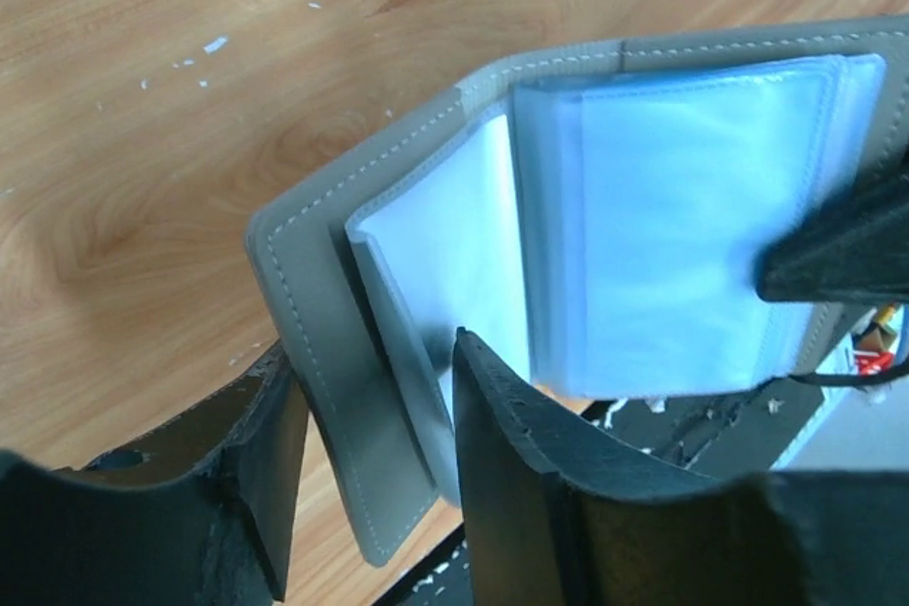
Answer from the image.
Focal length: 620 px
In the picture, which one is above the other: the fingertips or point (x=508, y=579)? the fingertips
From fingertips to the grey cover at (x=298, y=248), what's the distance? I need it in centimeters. 4.9 cm
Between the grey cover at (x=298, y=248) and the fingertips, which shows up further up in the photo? the grey cover at (x=298, y=248)
